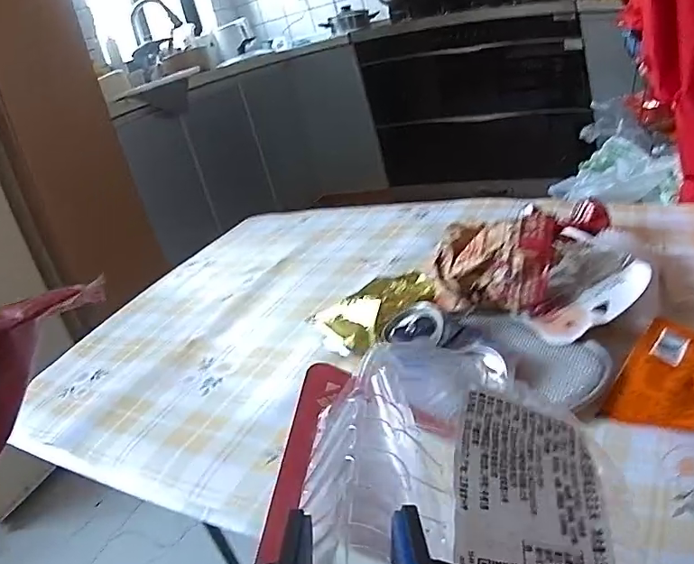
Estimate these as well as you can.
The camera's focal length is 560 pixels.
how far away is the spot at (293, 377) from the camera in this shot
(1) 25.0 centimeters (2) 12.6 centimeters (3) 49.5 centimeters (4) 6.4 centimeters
3
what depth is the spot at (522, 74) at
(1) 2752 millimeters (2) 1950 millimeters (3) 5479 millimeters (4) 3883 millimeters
2
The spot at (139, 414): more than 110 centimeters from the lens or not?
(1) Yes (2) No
2
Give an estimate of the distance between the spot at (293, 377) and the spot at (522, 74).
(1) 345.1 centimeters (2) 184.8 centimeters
2
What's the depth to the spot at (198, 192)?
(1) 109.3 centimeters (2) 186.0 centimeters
2
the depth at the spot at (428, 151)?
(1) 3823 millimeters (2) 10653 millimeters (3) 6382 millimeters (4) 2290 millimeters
4
